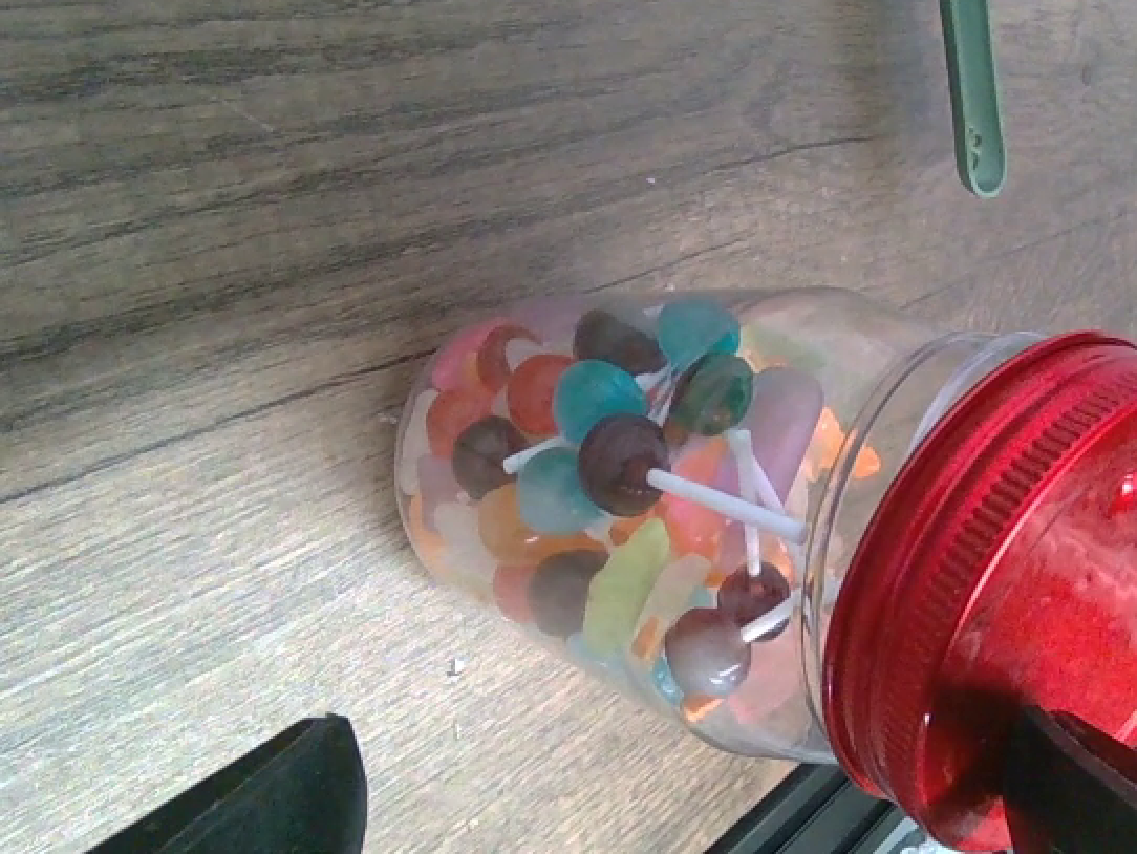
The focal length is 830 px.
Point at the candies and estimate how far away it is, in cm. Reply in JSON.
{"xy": [609, 498], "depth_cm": 11.8}
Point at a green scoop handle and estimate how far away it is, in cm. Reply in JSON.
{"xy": [970, 68], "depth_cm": 25.7}
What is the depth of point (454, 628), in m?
0.19
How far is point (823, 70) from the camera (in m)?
0.25
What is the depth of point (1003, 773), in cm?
9.3
